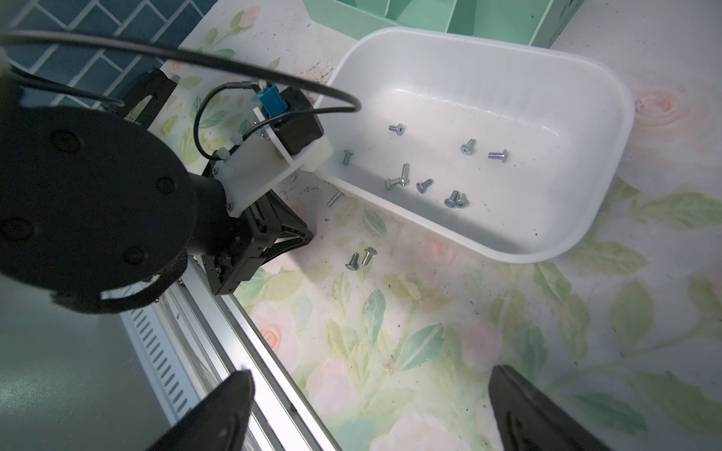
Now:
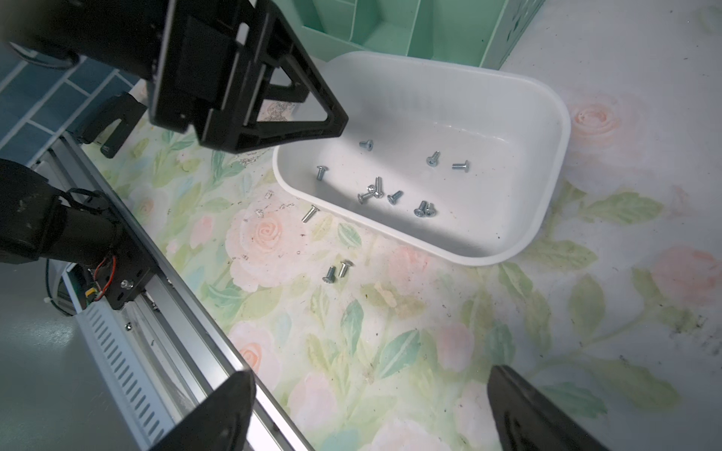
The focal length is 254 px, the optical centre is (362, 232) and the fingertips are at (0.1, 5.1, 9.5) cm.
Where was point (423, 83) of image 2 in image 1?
[464, 63]
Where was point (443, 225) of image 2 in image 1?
[475, 218]
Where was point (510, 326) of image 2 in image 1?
[542, 329]
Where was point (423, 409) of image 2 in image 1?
[444, 406]
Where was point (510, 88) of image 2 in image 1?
[562, 70]
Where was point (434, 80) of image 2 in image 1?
[476, 60]
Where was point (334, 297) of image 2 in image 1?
[356, 284]
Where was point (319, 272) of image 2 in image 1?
[342, 258]
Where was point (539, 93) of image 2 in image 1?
[598, 76]
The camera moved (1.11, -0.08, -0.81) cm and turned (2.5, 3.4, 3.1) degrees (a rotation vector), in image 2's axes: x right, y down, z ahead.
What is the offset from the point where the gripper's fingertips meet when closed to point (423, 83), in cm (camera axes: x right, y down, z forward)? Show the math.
Match in image 1: (464, 63)
Lens distortion: small
With the camera's turn undone = (464, 63) rotated by (-2.5, -3.4, -3.1) degrees = (436, 77)
Disparity in x = 436 − 423 = 13 px
Pixels from centre = 436 − 362 = 74 px
Depth = (focal length × move right − pixels from centre × move ahead) ÷ disparity = (254 × 1.11 − 74 × (-0.81)) ÷ 13 = (281.94 − (-59.94)) ÷ 13 = 341.88 ÷ 13 = 26.3 cm
Right of the camera ≈ 6.3 cm
Down from the camera ≈ -14.4 cm
From the fingertips = (right, down, depth) − fingertips = (6.3, -14.4, 26.3) − (0.1, 5.1, 9.5) = (6.2, -19.5, 16.8) cm
If I closed now, would that point be between the fingertips? no
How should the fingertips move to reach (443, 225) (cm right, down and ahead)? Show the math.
Match in image 1: (475, 218)
Lens distortion: small
With the camera's turn undone = (475, 218) rotated by (-2.5, -3.4, -3.1) degrees = (457, 224)
Disparity in x = 457 − 443 = 14 px
Pixels from centre = 457 − 362 = 95 px
Depth = (focal length × move right − pixels from centre × move ahead) ÷ disparity = (254 × 1.11 − 95 × (-0.81)) ÷ 14 = (281.94 − (-76.95)) ÷ 14 = 358.89 ÷ 14 = 25.6 cm
Right of the camera = (x − centre x) × depth ÷ focal length = (443 − 362) × 25.6 ÷ 254 = 8.2 cm
Down from the camera = (y − centre y) × depth ÷ focal length = (225 − 232) × 25.6 ÷ 254 = -0.7 cm
From the fingertips = (right, down, depth) − fingertips = (8.2, -0.7, 25.6) − (0.1, 5.1, 9.5) = (8.1, -5.8, 16.1) cm
If I closed now, would that point be between the fingertips? no
